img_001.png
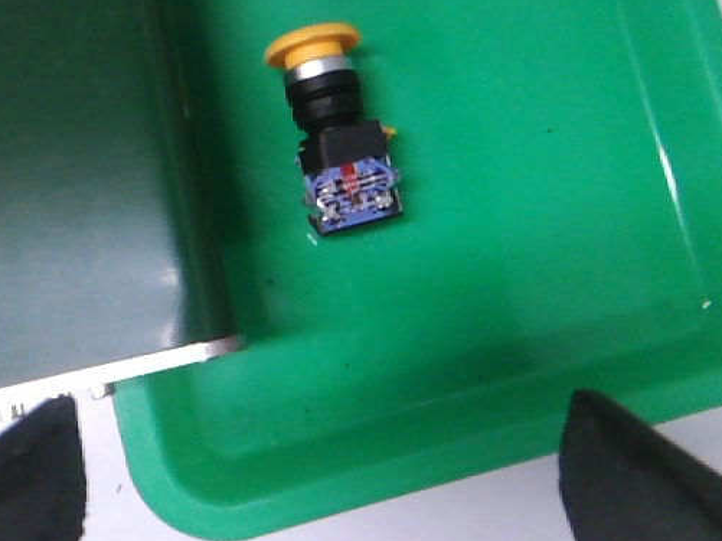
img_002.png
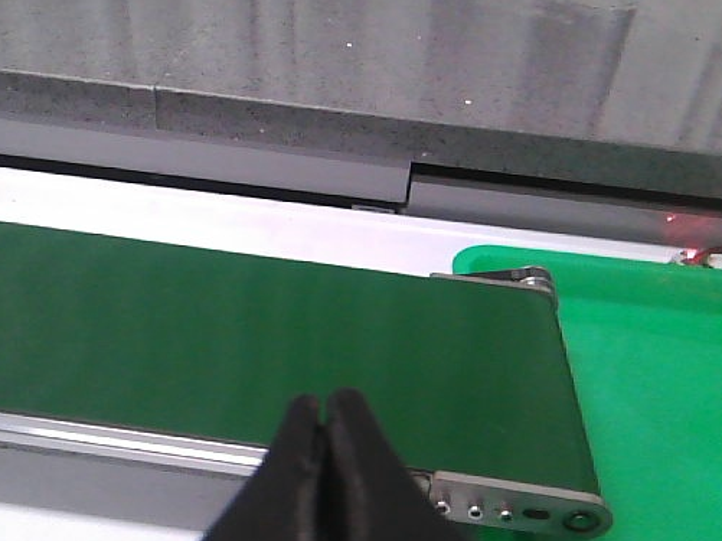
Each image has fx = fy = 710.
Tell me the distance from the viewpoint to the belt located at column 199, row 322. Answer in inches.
15.4 inches

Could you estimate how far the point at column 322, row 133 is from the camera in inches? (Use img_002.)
23.6 inches

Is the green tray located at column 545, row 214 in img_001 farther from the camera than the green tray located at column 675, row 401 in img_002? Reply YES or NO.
NO

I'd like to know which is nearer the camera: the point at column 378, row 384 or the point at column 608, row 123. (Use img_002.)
The point at column 378, row 384

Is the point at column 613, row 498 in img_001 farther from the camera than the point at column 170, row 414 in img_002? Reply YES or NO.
NO

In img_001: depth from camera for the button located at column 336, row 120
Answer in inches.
10.5 inches

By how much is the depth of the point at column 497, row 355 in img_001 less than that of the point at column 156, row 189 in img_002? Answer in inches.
13.5 inches

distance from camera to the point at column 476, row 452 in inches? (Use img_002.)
13.4 inches

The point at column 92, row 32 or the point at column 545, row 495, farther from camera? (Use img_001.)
The point at column 545, row 495

